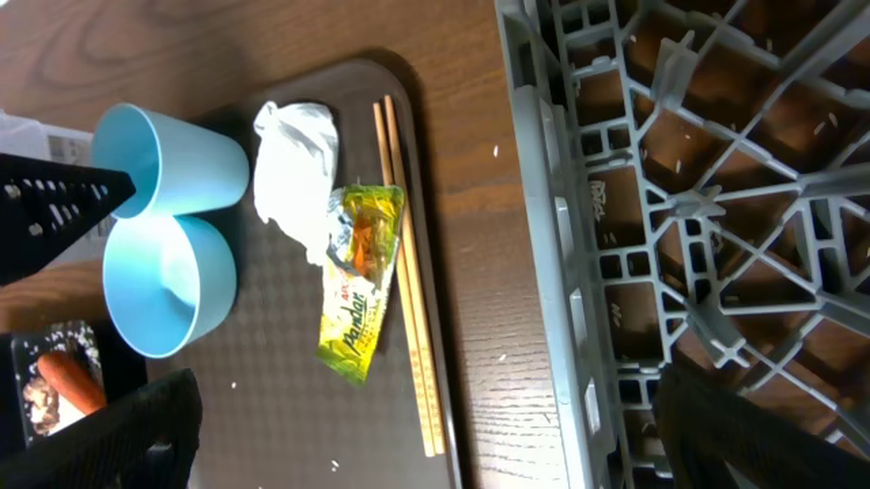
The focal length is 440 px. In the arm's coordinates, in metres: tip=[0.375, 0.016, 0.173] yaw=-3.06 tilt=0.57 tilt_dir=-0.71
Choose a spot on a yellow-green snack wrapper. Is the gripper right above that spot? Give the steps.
Yellow-green snack wrapper: pixel (363, 205)
Spot straight below the gripper: (559, 293)
Gap right in the picture: about -0.103 m
Gap up in the picture: about 0.051 m
Picture right, in the arm's axes = (cos(yaw), sin(yaw)) = (cos(-3.06), sin(-3.06)) = (-0.997, -0.082)
Picture up, in the arm's axes = (-sin(yaw), cos(yaw)) = (0.082, -0.997)
Move = gap right * picture right + gap up * picture up = -0.103 * (-0.997, -0.082) + 0.051 * (0.082, -0.997) = (0.107, -0.042) m
Goal = tip + move = (0.375, 0.016) + (0.107, -0.042) = (0.482, -0.026) m
Distance to move = sqrt(0.107^2 + (-0.042)^2) = 0.115 m
Lined up (within 0.02 m)? 0.115 >= 0.02, so no
